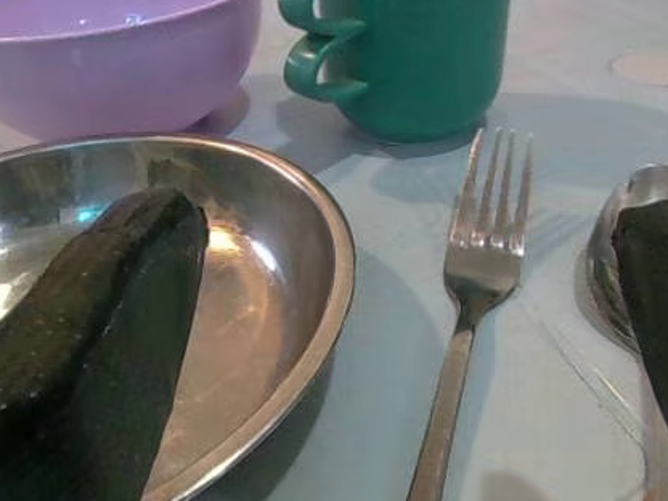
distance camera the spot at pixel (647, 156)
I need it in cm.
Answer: Approximately 25.2 cm
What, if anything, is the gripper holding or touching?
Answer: Nothing that can be seen.
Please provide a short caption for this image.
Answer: A fork, a metal dish, a purple bowl and a green mug rest on a pale tabletop.
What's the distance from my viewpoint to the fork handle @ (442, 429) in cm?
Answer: Approximately 15.4 cm
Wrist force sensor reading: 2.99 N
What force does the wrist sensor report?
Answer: The wrist sensor reports a force of 2.99 N.
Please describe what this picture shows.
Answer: The picture shows a metal fork on a pale blue surface beside a shiny metal dish, with a purple bowl and a green mug behind them and dark gripper fingers at the left and right edges.
